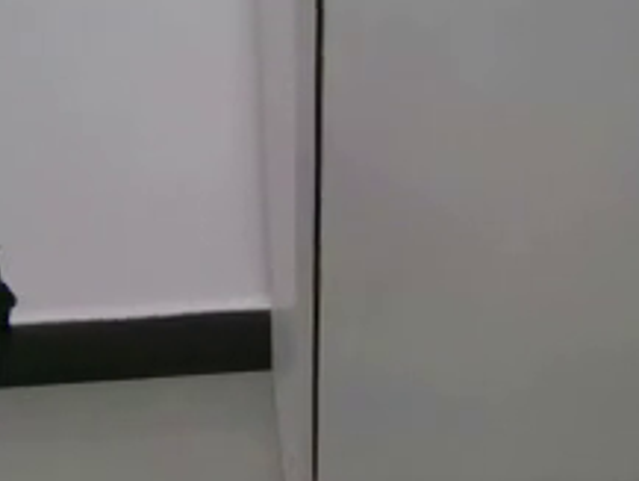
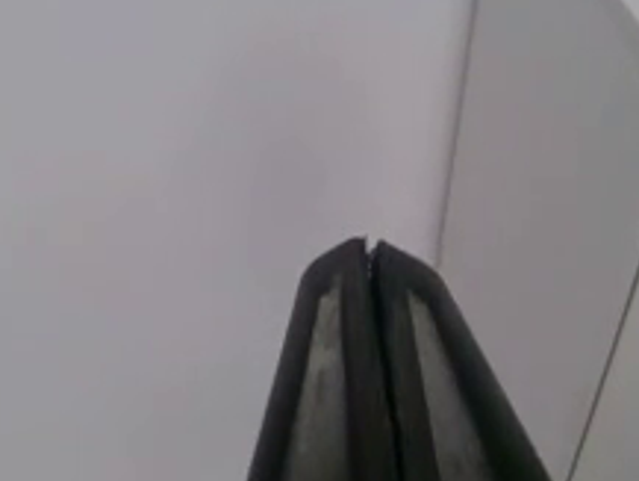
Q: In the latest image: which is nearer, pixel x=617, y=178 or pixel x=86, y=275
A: Pixel x=617, y=178
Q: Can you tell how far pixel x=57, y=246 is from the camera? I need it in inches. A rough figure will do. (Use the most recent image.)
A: 27 in
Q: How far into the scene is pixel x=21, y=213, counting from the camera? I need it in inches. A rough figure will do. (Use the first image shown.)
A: 29 in
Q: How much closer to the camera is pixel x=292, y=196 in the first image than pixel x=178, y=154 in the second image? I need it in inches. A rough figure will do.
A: 8 in
